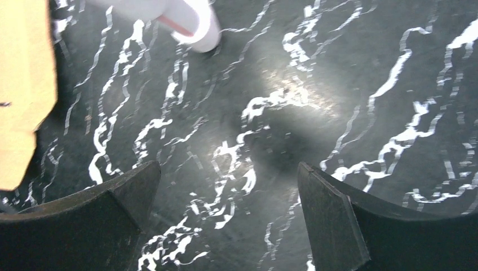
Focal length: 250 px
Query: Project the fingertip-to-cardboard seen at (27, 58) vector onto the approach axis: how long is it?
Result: 17.4 cm
